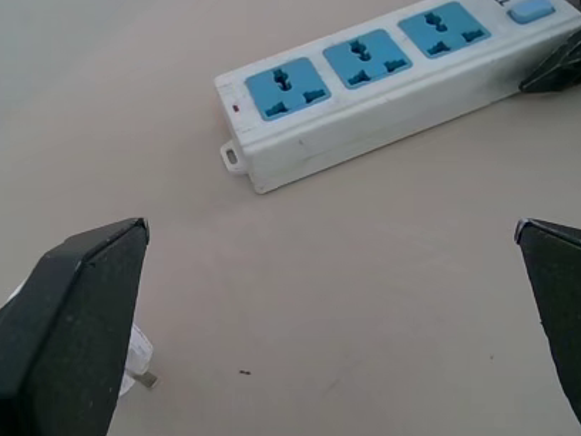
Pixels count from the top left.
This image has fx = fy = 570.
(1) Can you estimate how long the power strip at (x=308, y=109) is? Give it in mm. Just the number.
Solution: 164
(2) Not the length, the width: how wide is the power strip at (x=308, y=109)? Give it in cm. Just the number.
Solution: 5.8
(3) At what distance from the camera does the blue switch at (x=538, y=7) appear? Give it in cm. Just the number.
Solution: 25.2
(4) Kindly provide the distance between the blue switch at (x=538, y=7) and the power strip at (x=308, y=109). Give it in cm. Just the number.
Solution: 11.5
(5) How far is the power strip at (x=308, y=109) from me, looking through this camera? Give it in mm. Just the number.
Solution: 243
